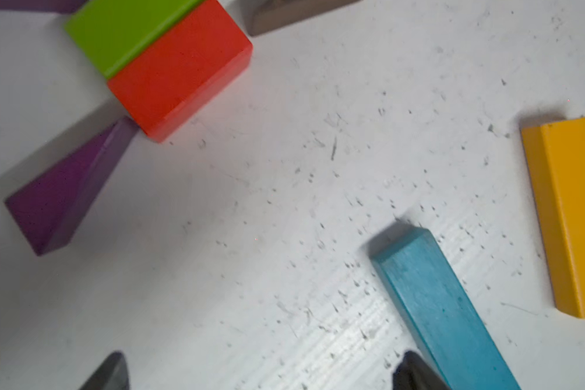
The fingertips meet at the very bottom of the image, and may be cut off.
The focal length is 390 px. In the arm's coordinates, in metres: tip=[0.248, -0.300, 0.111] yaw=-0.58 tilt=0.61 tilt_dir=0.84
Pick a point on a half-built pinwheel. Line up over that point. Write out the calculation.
Half-built pinwheel: at (158, 39)
Where the gripper would land: (240, 287)
Error right in the picture ≈ -0.036 m
Error up in the picture ≈ 0.104 m
Picture right, in the arm's axes = (cos(yaw), sin(yaw)) = (cos(-0.58), sin(-0.58)) = (0.836, -0.548)
Picture up, in the arm's axes = (-sin(yaw), cos(yaw)) = (0.548, 0.836)
Move = error right × picture right + error up × picture up = -0.036 × (0.836, -0.548) + 0.104 × (0.548, 0.836) = (0.027, 0.107) m
Target = tip + move = (0.248, -0.300) + (0.027, 0.107) = (0.275, -0.193) m
Distance to move = √(0.027² + 0.107²) = 0.110 m
Lined up before the move (within 0.02 m)? 0.110 ≥ 0.02, so no
